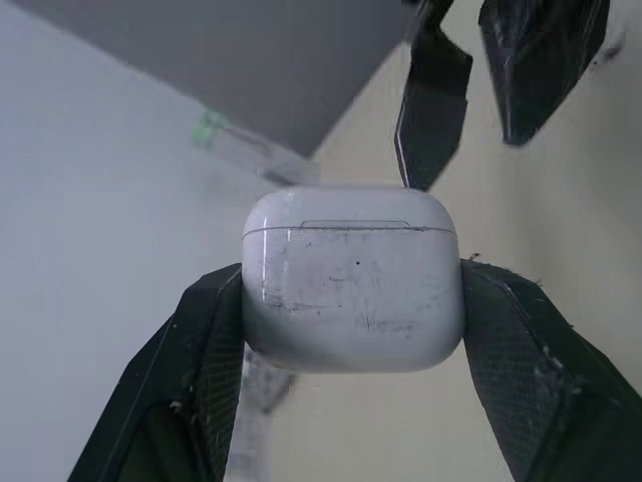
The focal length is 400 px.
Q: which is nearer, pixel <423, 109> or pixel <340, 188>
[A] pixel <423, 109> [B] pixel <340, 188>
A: B
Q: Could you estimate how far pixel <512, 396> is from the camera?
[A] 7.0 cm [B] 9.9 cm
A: A
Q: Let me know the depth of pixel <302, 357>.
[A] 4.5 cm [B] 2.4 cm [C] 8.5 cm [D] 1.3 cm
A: C
